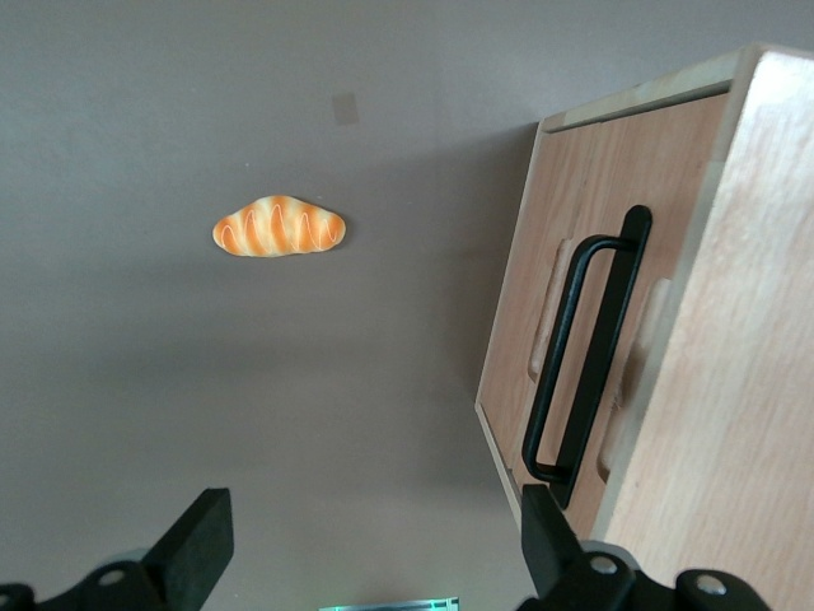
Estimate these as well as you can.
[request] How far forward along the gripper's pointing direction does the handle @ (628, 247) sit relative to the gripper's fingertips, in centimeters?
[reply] The handle @ (628, 247) is 13.8 cm ahead.
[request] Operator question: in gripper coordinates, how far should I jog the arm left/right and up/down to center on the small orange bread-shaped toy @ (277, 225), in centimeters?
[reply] Shift 12.2 cm left and 8.3 cm up.
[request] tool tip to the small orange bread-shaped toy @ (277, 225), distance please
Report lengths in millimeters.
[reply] 388 mm away.
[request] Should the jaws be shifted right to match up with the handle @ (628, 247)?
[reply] yes
